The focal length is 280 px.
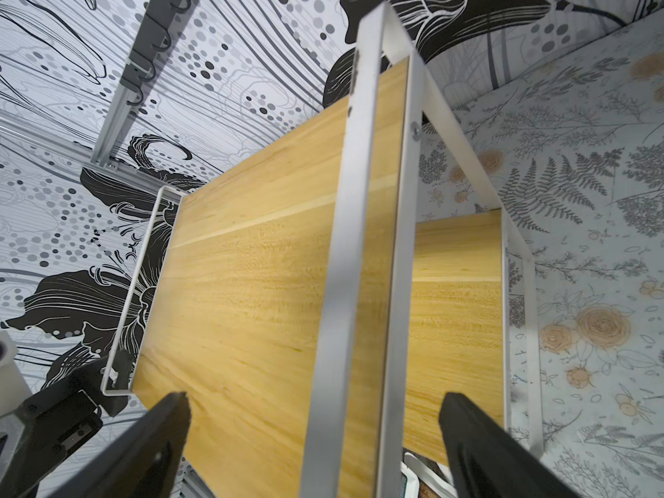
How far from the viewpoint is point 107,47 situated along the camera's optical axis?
1.442 feet

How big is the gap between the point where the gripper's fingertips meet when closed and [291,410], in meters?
0.03

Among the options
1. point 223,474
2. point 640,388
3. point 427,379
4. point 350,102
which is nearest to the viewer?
point 350,102

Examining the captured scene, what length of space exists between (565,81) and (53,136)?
3.365 feet

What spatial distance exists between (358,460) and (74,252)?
86.6cm

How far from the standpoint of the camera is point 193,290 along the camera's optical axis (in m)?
0.22

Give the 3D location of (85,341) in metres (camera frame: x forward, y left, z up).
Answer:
(0.649, 0.611, -0.214)

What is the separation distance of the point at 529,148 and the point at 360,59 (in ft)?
1.31

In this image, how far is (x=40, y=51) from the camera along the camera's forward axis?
447mm

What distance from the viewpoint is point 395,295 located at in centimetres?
10.1

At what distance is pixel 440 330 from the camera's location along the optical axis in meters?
0.26

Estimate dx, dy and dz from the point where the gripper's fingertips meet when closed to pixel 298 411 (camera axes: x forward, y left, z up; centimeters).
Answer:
(2.1, 0.9, -1.2)

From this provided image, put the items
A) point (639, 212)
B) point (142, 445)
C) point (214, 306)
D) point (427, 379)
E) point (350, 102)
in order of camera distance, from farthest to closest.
point (639, 212) → point (427, 379) → point (214, 306) → point (350, 102) → point (142, 445)

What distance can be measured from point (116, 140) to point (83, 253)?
281 millimetres

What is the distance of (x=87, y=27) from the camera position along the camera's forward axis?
411 mm

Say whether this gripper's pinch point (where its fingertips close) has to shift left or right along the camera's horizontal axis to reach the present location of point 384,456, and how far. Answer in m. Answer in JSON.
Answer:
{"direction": "right", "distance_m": 0.022}

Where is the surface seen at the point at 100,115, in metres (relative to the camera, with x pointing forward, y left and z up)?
(0.575, 0.507, 0.272)

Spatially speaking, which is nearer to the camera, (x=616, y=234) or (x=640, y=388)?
(x=640, y=388)

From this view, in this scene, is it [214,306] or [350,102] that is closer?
[350,102]

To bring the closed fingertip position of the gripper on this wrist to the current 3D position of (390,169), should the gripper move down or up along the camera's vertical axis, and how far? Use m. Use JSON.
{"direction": "up", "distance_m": 0.081}

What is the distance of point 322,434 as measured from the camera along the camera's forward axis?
0.246ft

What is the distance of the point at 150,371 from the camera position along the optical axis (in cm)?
23.8

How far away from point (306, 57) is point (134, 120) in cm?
42.1

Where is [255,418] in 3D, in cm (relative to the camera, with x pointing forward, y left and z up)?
(13.1, 3.7, -7.6)

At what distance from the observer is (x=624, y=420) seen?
0.28m

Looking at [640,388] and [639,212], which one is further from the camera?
[639,212]

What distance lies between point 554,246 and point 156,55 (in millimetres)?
599
